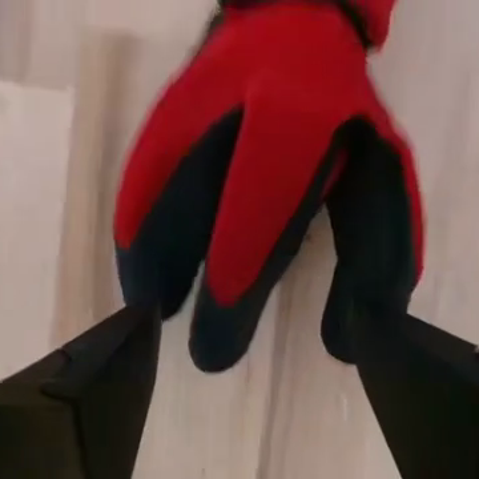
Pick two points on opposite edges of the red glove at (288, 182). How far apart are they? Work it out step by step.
Physical size: about 8.6 cm
Opposite edges: (119, 196), (414, 172)
Apparent size = sqrt((414 - 119)^2 + (196 - 172)^2) = 296 px
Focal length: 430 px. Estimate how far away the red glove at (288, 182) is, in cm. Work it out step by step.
Distance from the camera = focal length * physical size / apparent size = 430 * 8.6 / 296 = 12.5 cm
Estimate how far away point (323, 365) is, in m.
0.19
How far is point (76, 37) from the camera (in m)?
0.18
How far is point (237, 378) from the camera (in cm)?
18.3
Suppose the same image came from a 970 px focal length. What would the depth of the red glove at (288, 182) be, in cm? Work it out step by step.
Distance from the camera = focal length * physical size / apparent size = 970 * 8.6 / 296 = 28.2 cm
